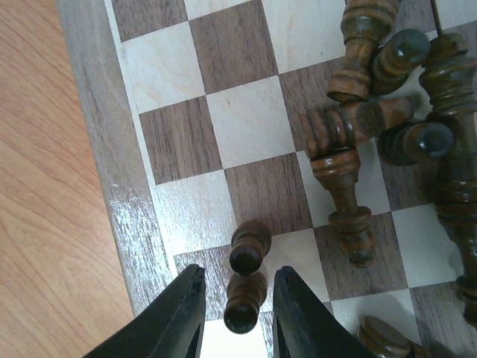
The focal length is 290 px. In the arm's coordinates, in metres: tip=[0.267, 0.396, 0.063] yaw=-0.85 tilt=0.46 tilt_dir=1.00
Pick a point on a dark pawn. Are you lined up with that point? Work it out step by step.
Dark pawn: at (244, 306)
Where the gripper would land: (242, 277)
Offset right in the picture ≈ 0.002 m
Offset up in the picture ≈ -0.006 m
Picture right, in the arm's axes = (cos(yaw), sin(yaw)) = (cos(-0.85), sin(-0.85)) = (0.660, -0.751)
Picture up, in the arm's axes = (-sin(yaw), cos(yaw)) = (0.751, 0.660)
Move = offset right × picture right + offset up × picture up = 0.002 × (0.660, -0.751) + (-0.006) × (0.751, 0.660) = (-0.003, -0.005) m
Goal = tip + move = (0.267, 0.396) + (-0.003, -0.005) = (0.264, 0.391) m
Length of the move = √((-0.003)² + (-0.005)²) = 0.006 m
Lined up (within 0.02 m)? 0.006 < 0.02, so yes
